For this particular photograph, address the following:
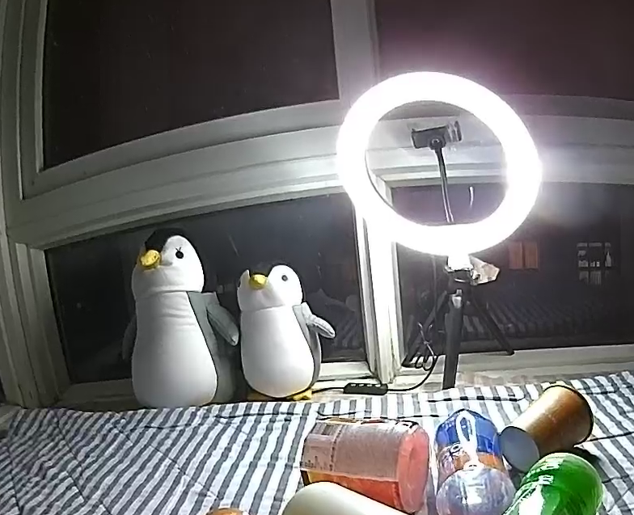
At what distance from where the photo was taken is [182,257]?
30.24 inches

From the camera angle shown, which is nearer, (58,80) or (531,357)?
(531,357)

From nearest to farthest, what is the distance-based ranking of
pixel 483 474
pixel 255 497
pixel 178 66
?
pixel 483 474 < pixel 255 497 < pixel 178 66

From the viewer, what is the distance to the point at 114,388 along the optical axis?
914 mm

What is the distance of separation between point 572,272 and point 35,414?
0.968 metres

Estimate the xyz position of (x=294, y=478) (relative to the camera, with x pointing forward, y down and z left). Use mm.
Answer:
(486, 229, 27)

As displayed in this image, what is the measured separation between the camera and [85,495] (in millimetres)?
493

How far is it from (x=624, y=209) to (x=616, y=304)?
17.1 centimetres

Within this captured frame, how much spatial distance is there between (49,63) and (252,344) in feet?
2.399

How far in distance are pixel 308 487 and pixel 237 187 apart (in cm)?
55.5

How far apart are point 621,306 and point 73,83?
1104 millimetres

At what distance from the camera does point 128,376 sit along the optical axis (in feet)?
3.090

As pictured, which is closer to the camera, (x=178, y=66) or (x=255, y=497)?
(x=255, y=497)

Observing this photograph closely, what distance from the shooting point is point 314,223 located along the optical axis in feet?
2.757

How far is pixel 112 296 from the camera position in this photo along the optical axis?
93.0 centimetres

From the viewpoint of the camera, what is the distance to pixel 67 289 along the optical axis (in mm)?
946

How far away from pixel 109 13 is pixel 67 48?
0.109m

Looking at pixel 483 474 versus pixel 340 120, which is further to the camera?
pixel 340 120

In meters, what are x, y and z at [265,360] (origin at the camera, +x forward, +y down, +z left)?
(0.749, 0.154, 0.079)

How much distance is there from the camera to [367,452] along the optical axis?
0.389 metres

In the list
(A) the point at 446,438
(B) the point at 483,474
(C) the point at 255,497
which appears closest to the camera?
(B) the point at 483,474

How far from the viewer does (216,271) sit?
0.869 metres

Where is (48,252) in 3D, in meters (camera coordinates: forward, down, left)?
(0.942, -0.042, 0.560)
